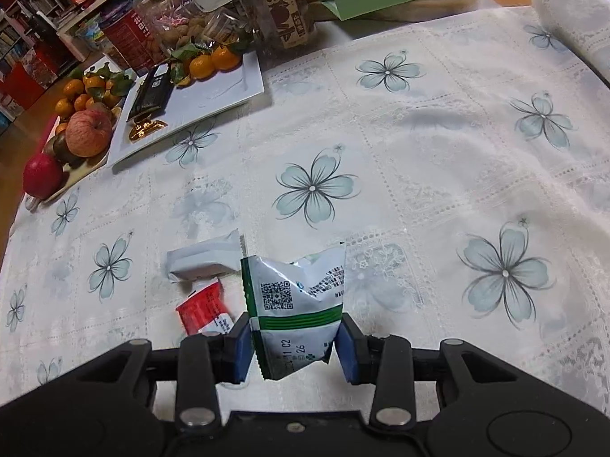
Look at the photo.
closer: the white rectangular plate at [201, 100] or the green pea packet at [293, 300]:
green pea packet
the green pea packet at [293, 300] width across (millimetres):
35
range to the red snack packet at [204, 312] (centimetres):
27
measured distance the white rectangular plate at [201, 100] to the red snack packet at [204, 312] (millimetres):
309
